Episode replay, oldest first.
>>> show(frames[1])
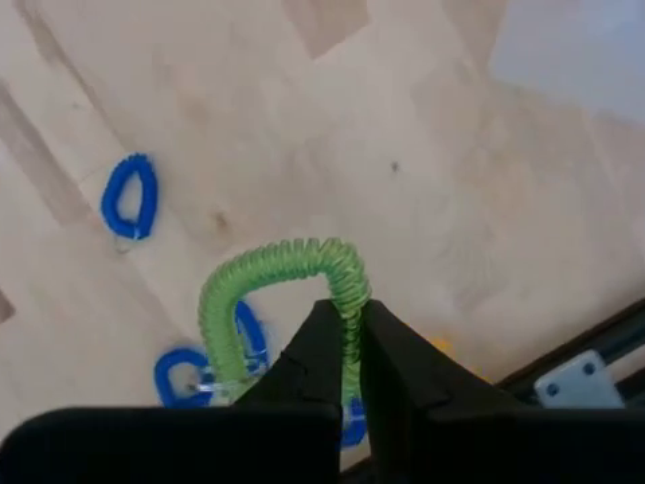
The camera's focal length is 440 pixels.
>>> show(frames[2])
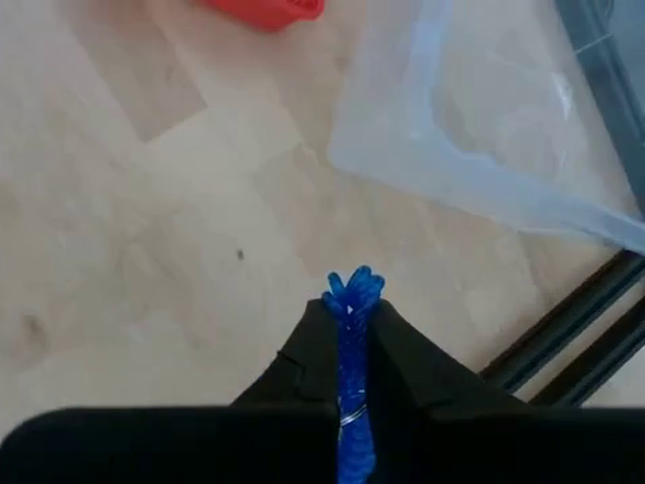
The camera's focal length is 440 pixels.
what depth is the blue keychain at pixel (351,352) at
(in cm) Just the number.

9.3

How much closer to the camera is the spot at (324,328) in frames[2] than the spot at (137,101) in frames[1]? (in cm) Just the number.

20.9

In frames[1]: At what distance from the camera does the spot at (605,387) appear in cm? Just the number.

32.9

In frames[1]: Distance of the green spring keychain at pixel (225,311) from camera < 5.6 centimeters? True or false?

False

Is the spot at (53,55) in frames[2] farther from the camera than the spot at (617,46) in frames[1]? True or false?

False

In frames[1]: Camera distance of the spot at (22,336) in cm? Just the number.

32.0

